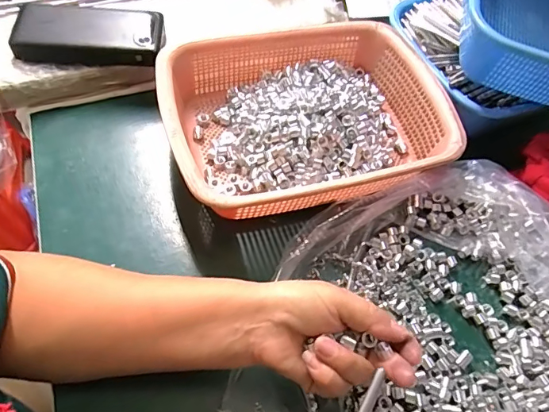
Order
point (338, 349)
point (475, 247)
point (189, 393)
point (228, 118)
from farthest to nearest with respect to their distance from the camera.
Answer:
point (228, 118)
point (475, 247)
point (189, 393)
point (338, 349)

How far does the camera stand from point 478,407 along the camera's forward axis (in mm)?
378

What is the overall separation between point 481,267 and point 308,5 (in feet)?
1.322

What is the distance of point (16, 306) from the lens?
0.315 m

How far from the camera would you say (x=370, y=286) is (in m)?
0.422

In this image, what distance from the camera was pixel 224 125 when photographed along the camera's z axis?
1.644 feet

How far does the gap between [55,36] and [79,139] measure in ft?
0.363

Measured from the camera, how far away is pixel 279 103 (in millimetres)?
484

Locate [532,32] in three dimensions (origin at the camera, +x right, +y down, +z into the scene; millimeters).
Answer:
(304, -205, 512)

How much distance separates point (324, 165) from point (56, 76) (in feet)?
0.999

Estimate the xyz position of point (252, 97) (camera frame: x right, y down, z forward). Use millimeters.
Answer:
(-25, -126, 506)

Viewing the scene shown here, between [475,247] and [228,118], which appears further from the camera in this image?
[228,118]

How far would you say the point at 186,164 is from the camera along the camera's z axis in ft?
1.269

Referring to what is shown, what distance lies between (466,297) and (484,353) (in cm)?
5.3

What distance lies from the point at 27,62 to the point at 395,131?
16.35 inches

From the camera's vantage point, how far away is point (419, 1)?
56.1 cm

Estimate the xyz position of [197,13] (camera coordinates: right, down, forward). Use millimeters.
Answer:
(-102, -256, 584)

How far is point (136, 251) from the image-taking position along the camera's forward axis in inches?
16.90

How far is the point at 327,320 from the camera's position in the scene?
322 mm

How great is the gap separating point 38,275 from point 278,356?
0.189 metres

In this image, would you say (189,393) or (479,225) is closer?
(189,393)

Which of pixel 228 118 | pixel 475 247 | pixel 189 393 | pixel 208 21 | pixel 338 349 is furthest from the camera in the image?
pixel 208 21

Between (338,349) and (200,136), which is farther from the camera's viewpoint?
(200,136)
